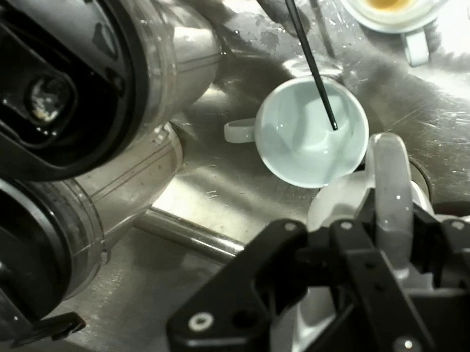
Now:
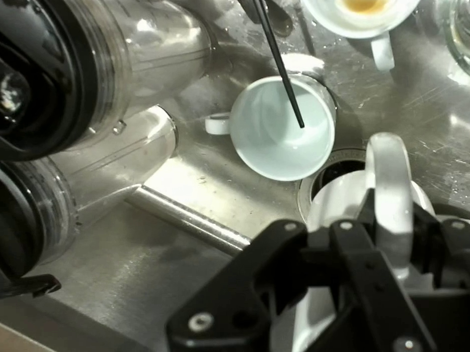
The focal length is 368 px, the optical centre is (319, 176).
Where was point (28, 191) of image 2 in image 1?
[53, 215]
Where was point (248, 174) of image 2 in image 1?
[262, 185]
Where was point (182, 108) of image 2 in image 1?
[189, 119]
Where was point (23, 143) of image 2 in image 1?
[59, 159]
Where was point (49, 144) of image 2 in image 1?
[91, 159]
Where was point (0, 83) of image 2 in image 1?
[31, 88]
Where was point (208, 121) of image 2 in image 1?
[227, 129]
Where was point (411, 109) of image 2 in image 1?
[434, 106]
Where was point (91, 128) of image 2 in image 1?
[136, 137]
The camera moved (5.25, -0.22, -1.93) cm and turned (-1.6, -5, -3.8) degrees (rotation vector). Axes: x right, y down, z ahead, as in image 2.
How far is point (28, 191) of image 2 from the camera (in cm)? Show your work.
Same point in image 1: (53, 215)
Lens distortion: small
With the camera's turn undone = (53, 215) rotated by (1.6, 5, 3.8) degrees = (98, 187)
Disparity in x = 98 - 28 = 70 px
Pixels from centre = 98 - 319 = -221 px
Depth = (focal length * move right - pixels from centre * move ahead) / disparity = (368 * 5.25 - (-221) * (-1.93)) / 70 = (1932 - 426.53) / 70 = 1505.47 / 70 = 21.5 cm
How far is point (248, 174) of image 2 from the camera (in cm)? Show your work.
Same point in image 1: (262, 185)
Lens distortion: small
With the camera's turn undone = (262, 185) rotated by (1.6, 5, 3.8) degrees = (294, 172)
Disparity in x = 294 - 248 = 46 px
Pixels from centre = 294 - 319 = -25 px
Depth = (focal length * move right - pixels from centre * move ahead) / disparity = (368 * 5.25 - (-25) * (-1.93)) / 46 = (1932 - 48.25) / 46 = 1883.75 / 46 = 41.0 cm
